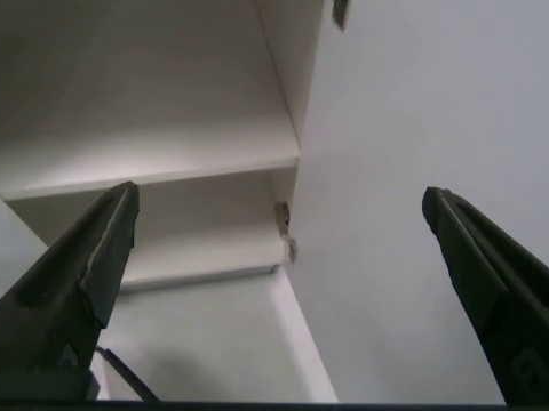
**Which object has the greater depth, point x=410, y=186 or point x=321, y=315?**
Point x=321, y=315

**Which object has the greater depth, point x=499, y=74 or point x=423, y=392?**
Point x=423, y=392

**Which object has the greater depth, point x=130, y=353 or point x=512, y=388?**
Point x=130, y=353

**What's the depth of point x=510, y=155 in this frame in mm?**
191 mm

